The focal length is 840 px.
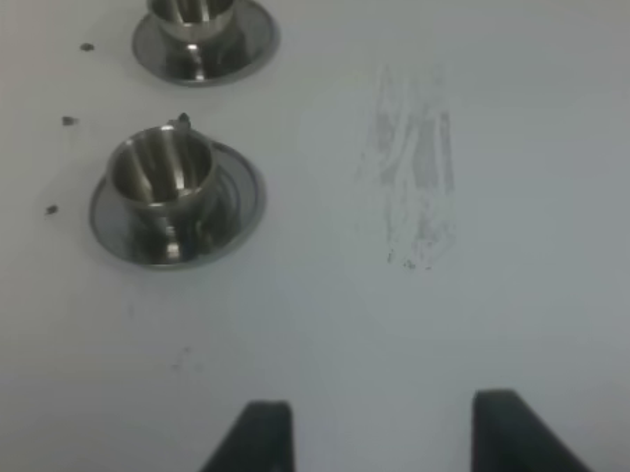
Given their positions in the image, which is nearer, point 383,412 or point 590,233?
point 383,412

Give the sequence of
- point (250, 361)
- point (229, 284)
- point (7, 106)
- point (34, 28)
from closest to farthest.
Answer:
point (250, 361), point (229, 284), point (7, 106), point (34, 28)

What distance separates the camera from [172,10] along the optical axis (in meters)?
0.549

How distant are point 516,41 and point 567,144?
3.90 inches

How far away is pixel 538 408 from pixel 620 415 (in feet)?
0.120

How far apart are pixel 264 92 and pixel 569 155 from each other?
0.633 ft

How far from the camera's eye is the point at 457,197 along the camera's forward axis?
472 millimetres

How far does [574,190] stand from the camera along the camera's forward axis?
0.470m

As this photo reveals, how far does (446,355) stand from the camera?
16.04 inches

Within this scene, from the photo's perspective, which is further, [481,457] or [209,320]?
[209,320]

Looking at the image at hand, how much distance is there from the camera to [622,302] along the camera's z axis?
16.57 inches

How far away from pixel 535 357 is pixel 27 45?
0.396 m

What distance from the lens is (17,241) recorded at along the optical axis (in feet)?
1.540

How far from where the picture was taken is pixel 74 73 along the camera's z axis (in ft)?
1.829

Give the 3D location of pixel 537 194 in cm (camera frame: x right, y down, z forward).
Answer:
(12.5, -2.4, 46.9)

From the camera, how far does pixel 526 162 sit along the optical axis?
1.594 ft

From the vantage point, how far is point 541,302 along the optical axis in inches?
16.69

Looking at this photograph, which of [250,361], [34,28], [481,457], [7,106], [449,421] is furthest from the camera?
[34,28]

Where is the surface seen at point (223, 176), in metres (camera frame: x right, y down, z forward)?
(-0.051, -0.034, 0.473)

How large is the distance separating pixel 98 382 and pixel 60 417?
0.89 inches

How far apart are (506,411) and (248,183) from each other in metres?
0.381

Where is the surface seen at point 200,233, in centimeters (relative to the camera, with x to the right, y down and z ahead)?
(-6.1, -0.2, 44.9)

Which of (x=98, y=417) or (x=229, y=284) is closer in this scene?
(x=98, y=417)
